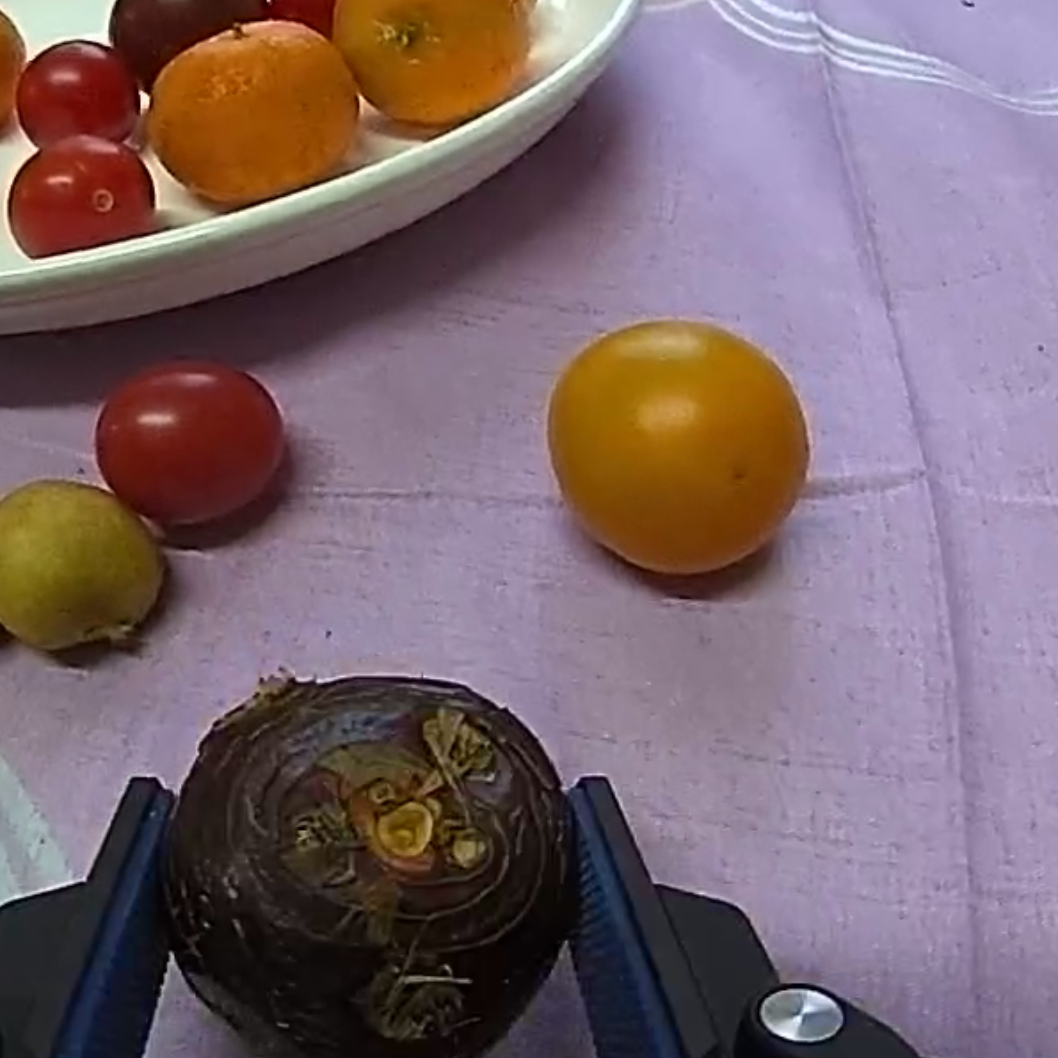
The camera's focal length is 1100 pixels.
### Starting at the orange fruit at [678, 431] in the picture, which horizontal direction leads away from the red tomato at [192, 438], left or right? Answer in JSON.
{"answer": "right"}

### If the arm picks up the dark brown fruit at [370, 847] and sets it down on the red tomato at [192, 438], is its sideways motion in the image leftward? Answer in JSON.
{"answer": "yes"}

### Treated as a south-up map, would the red tomato at [192, 438] lie to the south of the dark brown fruit at [370, 847]? Answer in JSON.
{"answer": "yes"}

### In top-left-origin pixel coordinates, is the y of the dark brown fruit at [370, 847] minus the y of the orange fruit at [678, 431] negative or positive? Answer in JSON.
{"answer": "positive"}

### Would pulling the dark brown fruit at [370, 847] to the right bring it closer to the centre of the photo? Answer in JSON.
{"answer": "yes"}

